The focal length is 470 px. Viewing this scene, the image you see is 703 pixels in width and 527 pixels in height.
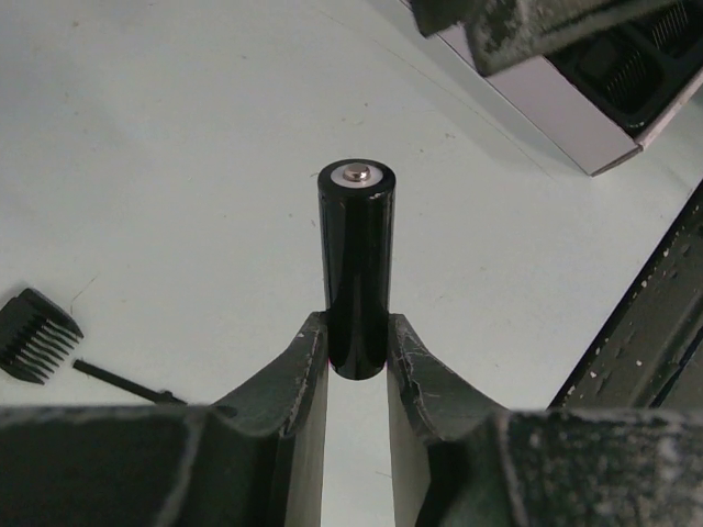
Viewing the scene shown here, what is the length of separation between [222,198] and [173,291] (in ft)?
0.245

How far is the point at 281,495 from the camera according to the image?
0.182 ft

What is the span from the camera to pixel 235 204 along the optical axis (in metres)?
0.345

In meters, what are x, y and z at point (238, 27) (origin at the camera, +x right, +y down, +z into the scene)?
(-0.087, -0.182, 0.366)

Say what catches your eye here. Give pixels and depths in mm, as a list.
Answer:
- comb attachment [29,335]: 311 mm
- brush [122,380]: 319 mm
- desk [173,144]: 349 mm
- black cylinder [357,258]: 113 mm

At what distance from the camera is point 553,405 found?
1.122ft

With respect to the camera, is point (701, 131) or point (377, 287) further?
point (701, 131)

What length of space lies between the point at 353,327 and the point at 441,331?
0.752 feet

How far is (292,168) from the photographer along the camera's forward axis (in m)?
0.353

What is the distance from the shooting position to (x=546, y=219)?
363 mm

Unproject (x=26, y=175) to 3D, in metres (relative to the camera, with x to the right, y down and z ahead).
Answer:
(-0.228, -0.062, 0.337)

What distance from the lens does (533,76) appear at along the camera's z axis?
0.335 metres

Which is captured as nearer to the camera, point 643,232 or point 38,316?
point 38,316

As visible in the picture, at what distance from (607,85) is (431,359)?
315 mm

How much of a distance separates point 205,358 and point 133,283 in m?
0.072

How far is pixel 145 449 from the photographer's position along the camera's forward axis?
0.107 ft

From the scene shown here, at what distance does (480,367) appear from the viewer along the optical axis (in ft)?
1.121

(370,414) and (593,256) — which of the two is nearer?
(370,414)
